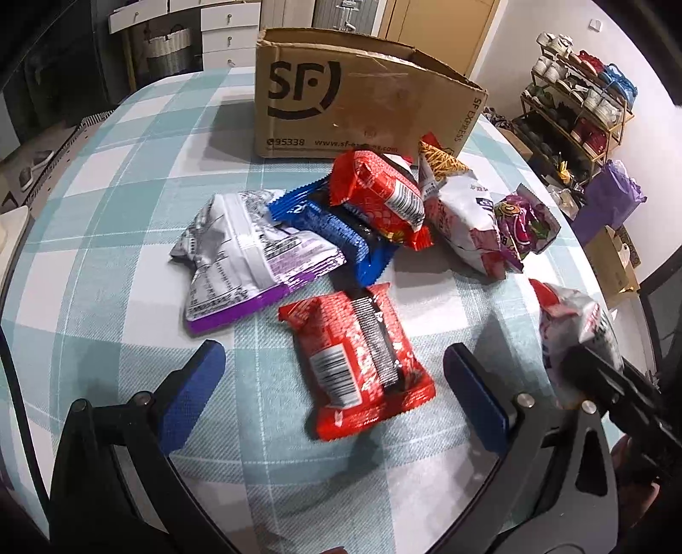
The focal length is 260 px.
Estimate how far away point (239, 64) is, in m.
1.171
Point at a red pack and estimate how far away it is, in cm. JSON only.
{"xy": [370, 377], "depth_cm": 11.4}
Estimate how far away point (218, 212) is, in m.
0.121
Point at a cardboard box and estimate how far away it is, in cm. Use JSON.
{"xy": [330, 91], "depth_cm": 16.5}
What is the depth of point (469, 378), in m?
0.081
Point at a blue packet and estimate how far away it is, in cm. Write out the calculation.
Pixel: (304, 208)
Edges: (291, 191), (387, 263)
Size in pixels = sqrt((387 - 291)**2 + (263 - 191)**2) = 120 px
Real size ~ 7.7 cm
Distance = focal length * real size / size in pixels = 260 * 7.7 / 120 = 16.7 cm
